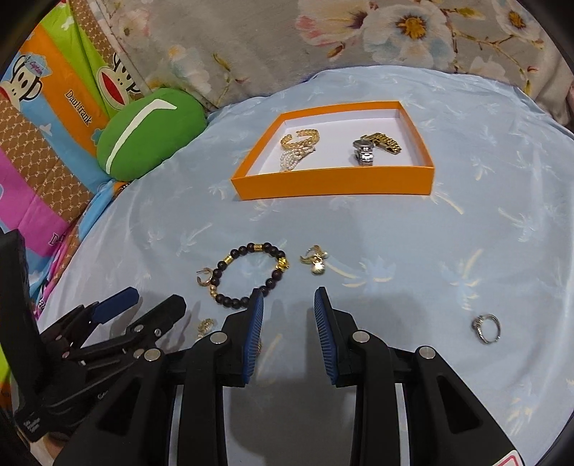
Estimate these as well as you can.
Q: Depth of the spot at column 349, row 123 from the viewer? Report lengths in m.
A: 0.314 meters.
Q: Which sits further from the lens, the spot at column 459, row 190 or the spot at column 324, row 384?
A: The spot at column 459, row 190.
Q: Can you tell how far the spot at column 372, row 193 is from the camera? Report lengths in m.
A: 0.200 meters.
Q: Between the spot at column 330, row 307 and the spot at column 420, row 313, what's closest to the camera?
A: The spot at column 330, row 307.
Q: Can you tell if the spot at column 211, row 103 is more than 0.3 meters away from the camera?
A: Yes.
Q: Tell me how far it is between the spot at column 324, row 384 and the spot at column 211, row 103. Report lengths in m.
A: 0.719 meters.
Q: What is the distance between the spot at column 459, row 190 and the spot at column 330, row 307, measured point to point? Report lengths in m.
A: 0.188 meters.
